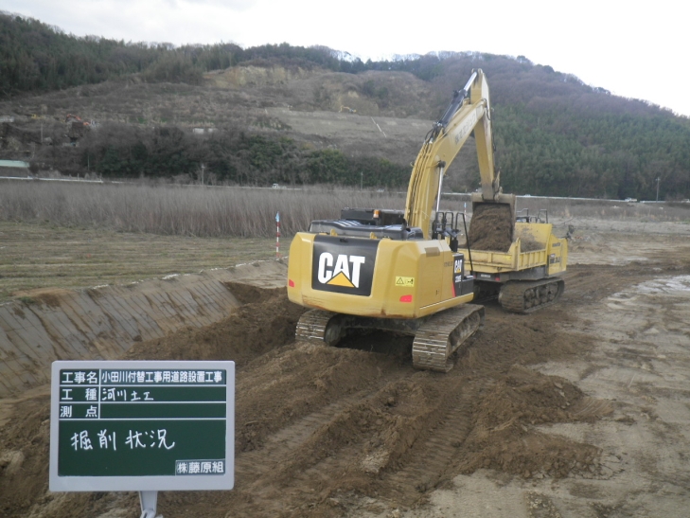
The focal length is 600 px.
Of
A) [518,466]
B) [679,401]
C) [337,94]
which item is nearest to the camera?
[518,466]

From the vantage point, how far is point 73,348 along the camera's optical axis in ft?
22.9

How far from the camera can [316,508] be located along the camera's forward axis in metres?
3.90

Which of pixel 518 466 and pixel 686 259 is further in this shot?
pixel 686 259

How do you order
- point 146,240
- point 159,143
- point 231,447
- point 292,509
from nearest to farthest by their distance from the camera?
point 231,447 < point 292,509 < point 146,240 < point 159,143

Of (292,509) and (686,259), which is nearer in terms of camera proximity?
(292,509)

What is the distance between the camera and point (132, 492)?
13.3 feet

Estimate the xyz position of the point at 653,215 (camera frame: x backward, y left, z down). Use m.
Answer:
(-35.27, -18.01, -2.54)

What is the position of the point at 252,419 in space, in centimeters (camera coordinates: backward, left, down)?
(-529, 81, 141)

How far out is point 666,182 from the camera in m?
49.9

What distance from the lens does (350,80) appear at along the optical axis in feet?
222

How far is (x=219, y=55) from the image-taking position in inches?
2948

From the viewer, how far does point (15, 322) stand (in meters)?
6.70

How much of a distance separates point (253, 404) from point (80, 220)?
563 inches

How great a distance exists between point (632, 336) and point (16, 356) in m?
8.46

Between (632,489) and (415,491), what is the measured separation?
1599 mm

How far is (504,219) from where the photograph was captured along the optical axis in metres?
11.6

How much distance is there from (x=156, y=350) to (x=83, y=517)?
3.47 meters

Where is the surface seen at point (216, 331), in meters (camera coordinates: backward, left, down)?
(-7.86, 1.67, 0.95)

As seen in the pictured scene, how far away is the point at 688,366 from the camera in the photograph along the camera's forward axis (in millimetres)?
7758

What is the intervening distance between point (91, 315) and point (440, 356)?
14.3 feet

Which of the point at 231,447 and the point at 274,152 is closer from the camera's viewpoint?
the point at 231,447

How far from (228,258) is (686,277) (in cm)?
1175
